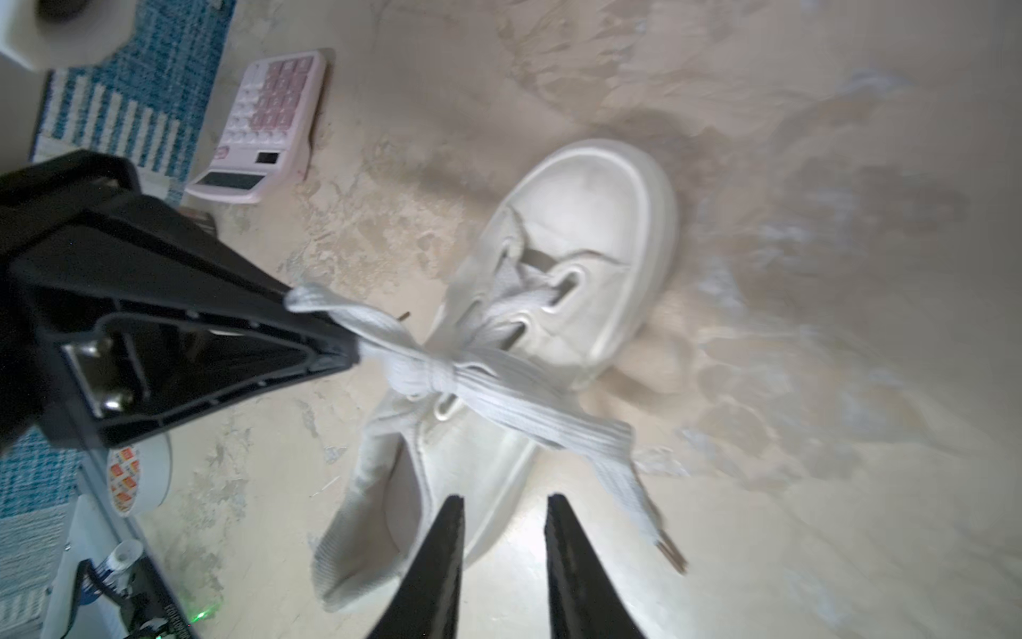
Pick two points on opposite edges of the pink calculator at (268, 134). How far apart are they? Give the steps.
Physical size ≈ 14.5 cm
Edges: (234, 202), (312, 51)
Apparent size = √((312 − 234)² + (202 − 51)²) = 170 px
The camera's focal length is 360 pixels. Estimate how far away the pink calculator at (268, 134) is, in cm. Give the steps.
Distance = focal length × physical size ÷ apparent size = 360 × 14.5 ÷ 170 = 30.7 cm
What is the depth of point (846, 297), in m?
0.158
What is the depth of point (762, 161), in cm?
17.5
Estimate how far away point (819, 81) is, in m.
0.167
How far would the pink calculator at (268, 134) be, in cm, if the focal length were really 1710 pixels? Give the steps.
Distance = focal length × physical size ÷ apparent size = 1710 × 14.5 ÷ 170 = 145.9 cm
